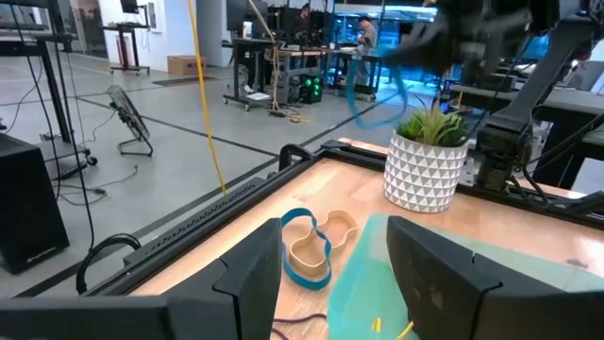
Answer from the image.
Prompt: Calculate the tool-frame translation, excluding approach, that aligns the gripper with the shallow translucent teal plastic bin at pixel (365, 297).
Response: 6.0 cm right; 20.0 cm down

